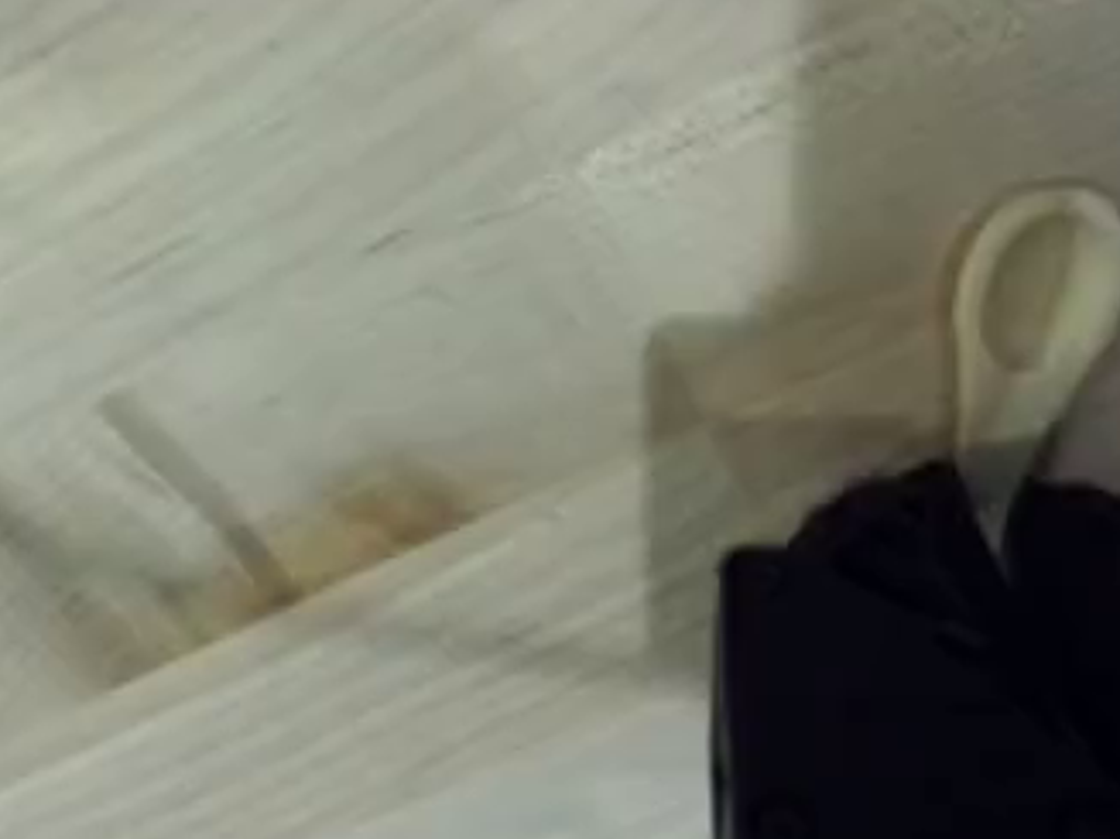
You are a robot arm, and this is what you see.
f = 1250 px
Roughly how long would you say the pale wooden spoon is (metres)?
close to 0.046 m
